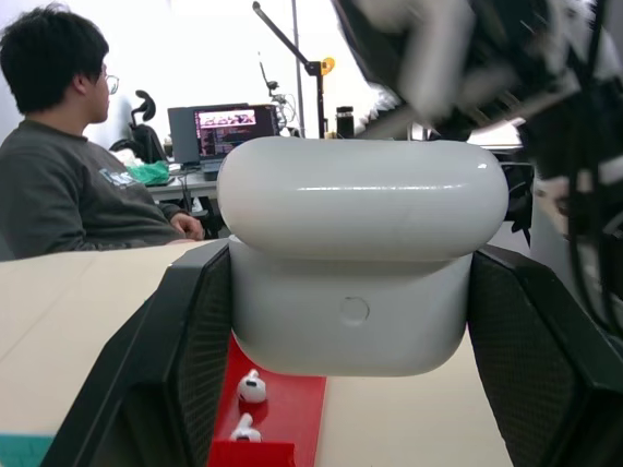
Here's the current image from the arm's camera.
<question>How far is the seated person at (62, 181) located from the spot at pixel (555, 205) in centimeters? Number only.</question>
<answer>92.5</answer>
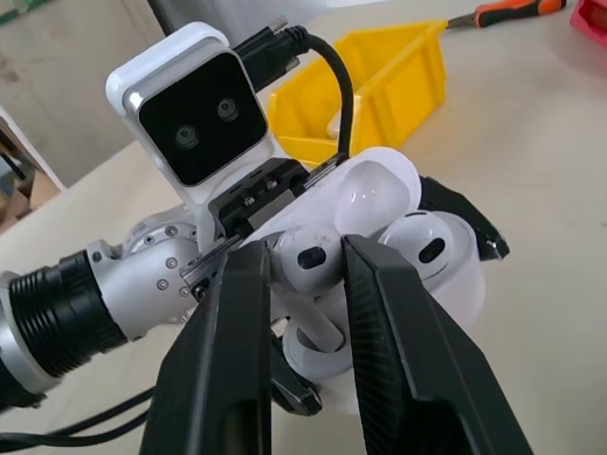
<question>How far is the spot at pixel (484, 367) located from the earbuds at (307, 264) in centimeters? Number only.</question>
<answer>4.3</answer>
